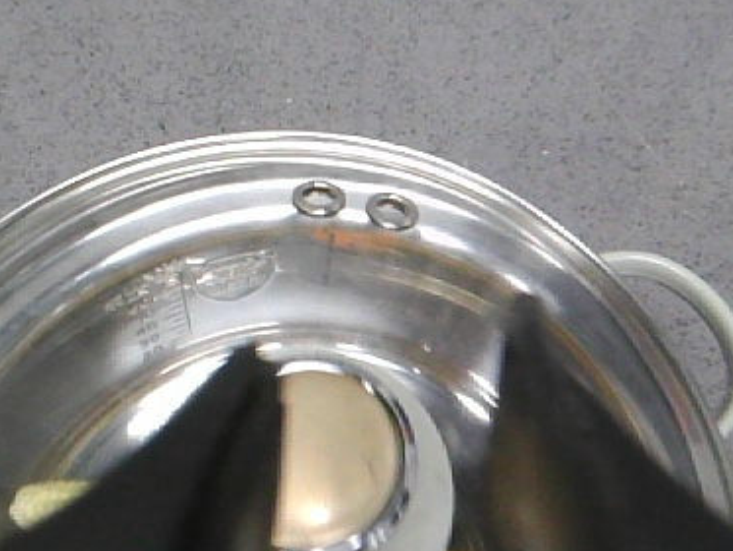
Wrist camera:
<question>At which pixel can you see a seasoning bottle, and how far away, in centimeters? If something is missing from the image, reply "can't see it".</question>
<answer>can't see it</answer>
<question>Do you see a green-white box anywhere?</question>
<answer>no</answer>
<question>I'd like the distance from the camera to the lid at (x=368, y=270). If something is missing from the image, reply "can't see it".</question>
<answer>roughly 32.2 cm</answer>
